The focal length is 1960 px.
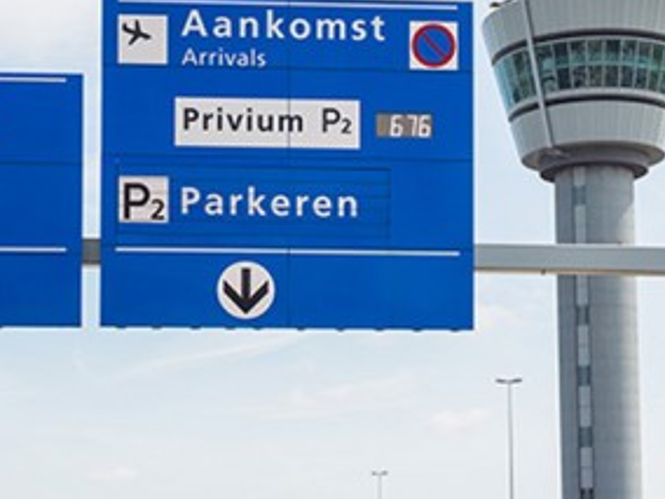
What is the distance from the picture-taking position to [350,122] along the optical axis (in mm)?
23991

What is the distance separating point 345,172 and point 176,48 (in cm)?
259

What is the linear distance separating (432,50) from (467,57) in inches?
17.5

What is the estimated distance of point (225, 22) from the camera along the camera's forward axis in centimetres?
2424

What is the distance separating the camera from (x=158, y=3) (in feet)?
79.6

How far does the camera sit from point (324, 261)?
2341cm

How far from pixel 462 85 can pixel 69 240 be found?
17.1 feet

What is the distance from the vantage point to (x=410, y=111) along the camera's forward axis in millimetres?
24201

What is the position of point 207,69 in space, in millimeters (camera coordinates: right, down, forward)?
(-1524, -2188, 24036)

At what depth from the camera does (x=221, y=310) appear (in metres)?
23.2

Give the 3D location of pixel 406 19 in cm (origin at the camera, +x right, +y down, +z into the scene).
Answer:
(92, -285, 2458)

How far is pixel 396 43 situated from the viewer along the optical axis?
24.5 m

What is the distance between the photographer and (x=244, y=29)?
24221 mm

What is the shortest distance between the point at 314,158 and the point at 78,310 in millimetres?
3386

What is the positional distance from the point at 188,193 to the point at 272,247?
1.21 meters

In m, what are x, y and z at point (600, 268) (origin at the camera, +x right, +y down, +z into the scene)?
(3.21, 0.23, 23.50)

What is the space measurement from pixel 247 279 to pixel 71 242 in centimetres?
213

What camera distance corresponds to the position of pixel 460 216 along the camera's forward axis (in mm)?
23857
